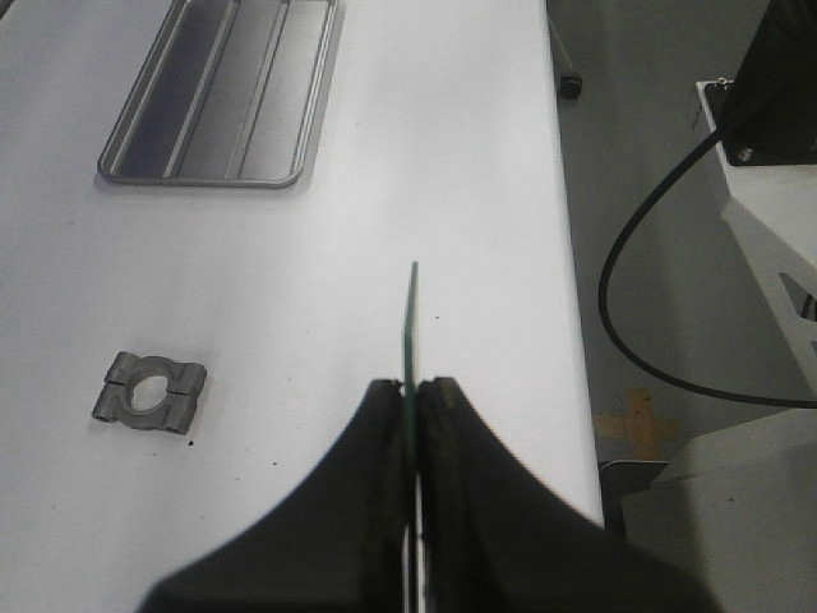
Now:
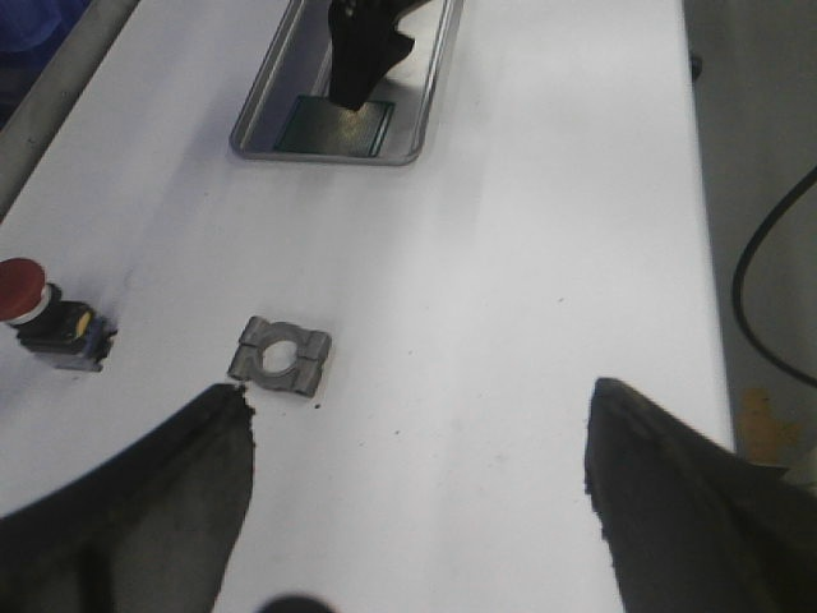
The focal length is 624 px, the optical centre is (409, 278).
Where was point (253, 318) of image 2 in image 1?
[121, 354]
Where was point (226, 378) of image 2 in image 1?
[91, 419]
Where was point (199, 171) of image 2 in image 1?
[63, 197]
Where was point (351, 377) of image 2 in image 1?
[228, 409]
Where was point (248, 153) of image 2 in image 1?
[118, 178]
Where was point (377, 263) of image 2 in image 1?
[255, 290]
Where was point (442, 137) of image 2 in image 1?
[322, 160]
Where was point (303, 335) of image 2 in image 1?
[175, 368]
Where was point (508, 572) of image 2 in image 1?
hidden
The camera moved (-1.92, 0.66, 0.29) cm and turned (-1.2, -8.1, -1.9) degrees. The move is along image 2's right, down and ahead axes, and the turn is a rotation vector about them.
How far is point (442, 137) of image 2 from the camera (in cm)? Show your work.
In image 1: (322, 160)
Lens distortion: small
Without the rotation = (322, 160) rotated by (1.2, 8.1, 1.9) degrees = (415, 146)
Disparity in x = 415 - 442 = -27 px
Pixels from centre = 415 - 409 = 6 px
Depth = (focal length * move right - pixels from centre * move ahead) / disparity = (624 * (-1.92) - 6 * 0.29) / (-27) = (-1198.08 - 1.74) / (-27) = -1199.82 / (-27) = 44.4 cm
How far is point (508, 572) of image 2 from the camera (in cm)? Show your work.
In image 1: hidden, so can't triangulate
Depth: about 29.3 cm
